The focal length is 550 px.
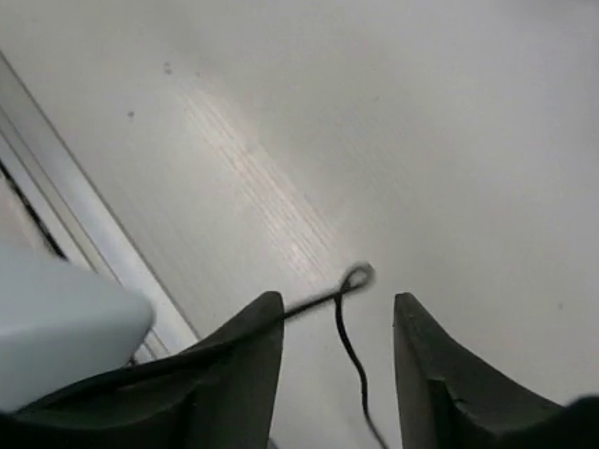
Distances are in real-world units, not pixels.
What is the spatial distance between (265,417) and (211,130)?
0.898ft

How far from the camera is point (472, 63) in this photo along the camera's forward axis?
0.38 meters

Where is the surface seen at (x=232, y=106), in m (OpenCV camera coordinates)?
(-0.044, -0.079, 0.373)

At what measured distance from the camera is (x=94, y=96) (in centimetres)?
37.8

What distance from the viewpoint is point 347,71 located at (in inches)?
14.83

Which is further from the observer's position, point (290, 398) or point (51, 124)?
point (51, 124)

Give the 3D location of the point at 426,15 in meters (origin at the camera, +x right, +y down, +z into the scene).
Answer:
(0.091, -0.150, 0.385)

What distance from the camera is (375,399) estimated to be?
1.071ft

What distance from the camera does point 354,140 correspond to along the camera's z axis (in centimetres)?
36.5

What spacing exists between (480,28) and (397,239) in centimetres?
16.8

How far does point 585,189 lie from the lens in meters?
0.35

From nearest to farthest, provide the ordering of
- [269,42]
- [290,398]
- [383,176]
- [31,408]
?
[31,408] < [290,398] < [383,176] < [269,42]

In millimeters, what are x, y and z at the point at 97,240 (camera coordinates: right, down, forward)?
(-126, 10, 356)

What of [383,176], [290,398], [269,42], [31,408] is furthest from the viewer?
[269,42]

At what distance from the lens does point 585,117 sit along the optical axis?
36.4 centimetres

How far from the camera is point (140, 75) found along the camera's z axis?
0.38 metres

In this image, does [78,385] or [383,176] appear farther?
[383,176]

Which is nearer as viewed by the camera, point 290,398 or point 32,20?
point 290,398

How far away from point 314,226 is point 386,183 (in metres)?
0.06

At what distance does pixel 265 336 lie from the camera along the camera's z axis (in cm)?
12.3

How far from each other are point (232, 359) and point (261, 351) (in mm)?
23

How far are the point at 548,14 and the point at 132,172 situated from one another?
12.38 inches

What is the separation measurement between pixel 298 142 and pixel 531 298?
0.18 m
